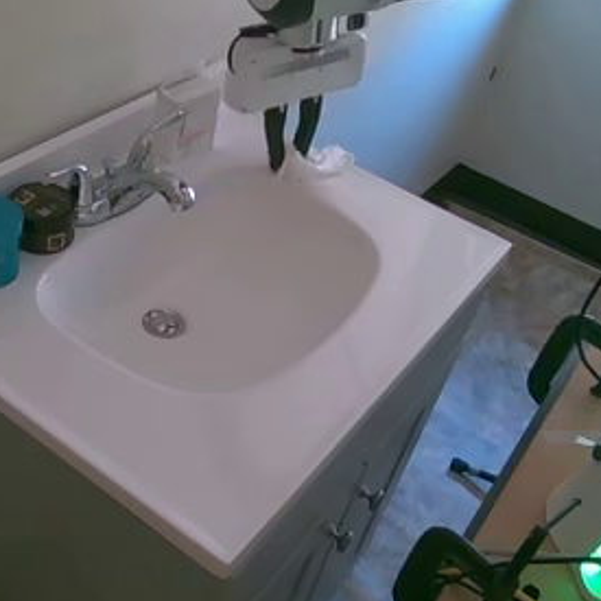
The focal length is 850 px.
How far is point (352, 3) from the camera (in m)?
0.877
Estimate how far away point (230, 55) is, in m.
0.983
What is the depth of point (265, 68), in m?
1.005
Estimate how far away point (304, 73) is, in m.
1.040
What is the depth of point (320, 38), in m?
0.990
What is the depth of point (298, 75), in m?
1.036
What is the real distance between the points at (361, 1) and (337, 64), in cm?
18.2
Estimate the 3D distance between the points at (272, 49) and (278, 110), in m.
0.085
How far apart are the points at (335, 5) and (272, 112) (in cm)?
20.3
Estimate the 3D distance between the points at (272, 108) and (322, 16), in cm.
18.6
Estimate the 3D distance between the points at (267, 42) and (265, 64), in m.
0.026
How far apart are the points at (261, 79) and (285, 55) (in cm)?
4.0
